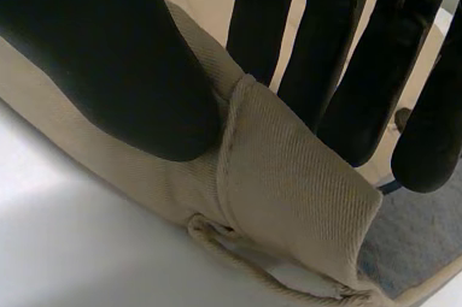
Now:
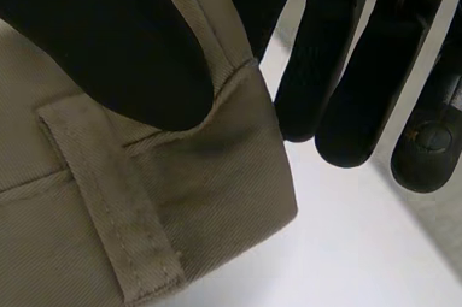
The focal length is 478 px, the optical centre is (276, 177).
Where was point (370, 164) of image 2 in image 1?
out of view
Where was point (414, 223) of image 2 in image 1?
out of view
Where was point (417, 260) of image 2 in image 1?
out of view
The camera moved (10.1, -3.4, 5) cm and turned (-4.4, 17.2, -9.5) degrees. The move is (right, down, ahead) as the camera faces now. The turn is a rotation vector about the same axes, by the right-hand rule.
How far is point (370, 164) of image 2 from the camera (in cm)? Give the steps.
In image 1: out of view, so can't triangulate
Depth by eye ≈ 60.2 cm
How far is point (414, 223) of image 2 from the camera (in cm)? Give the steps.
In image 1: out of view, so can't triangulate
Depth by eye ≈ 59.0 cm
